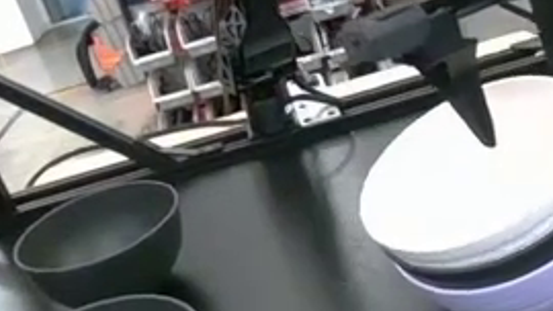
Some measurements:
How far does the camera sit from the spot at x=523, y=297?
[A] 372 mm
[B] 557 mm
A
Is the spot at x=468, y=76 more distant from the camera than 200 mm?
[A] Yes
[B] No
A
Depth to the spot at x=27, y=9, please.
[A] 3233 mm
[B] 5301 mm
B
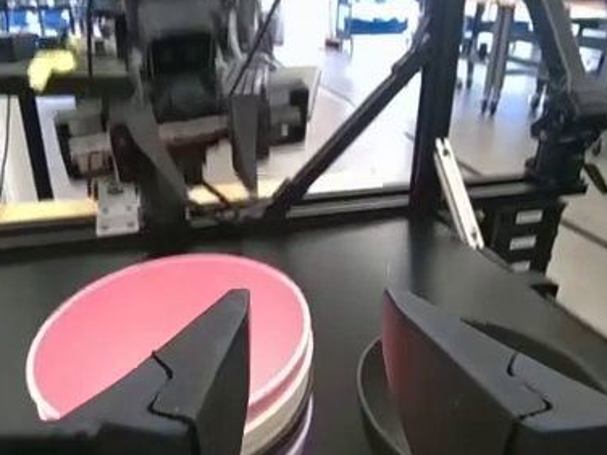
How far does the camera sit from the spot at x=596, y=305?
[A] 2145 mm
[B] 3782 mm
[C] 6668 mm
A
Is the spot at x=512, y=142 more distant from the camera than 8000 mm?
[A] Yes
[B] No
B
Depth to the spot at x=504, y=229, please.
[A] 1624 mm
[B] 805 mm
B
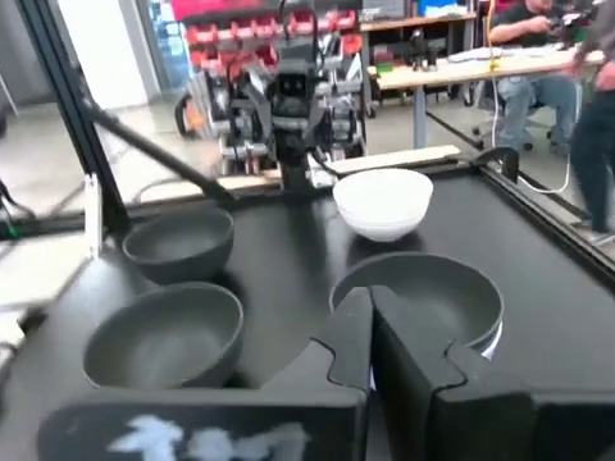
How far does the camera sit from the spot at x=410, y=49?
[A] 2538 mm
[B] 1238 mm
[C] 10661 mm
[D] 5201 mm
A
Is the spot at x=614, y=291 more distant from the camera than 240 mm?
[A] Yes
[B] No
A
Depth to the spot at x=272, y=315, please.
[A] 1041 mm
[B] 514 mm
B
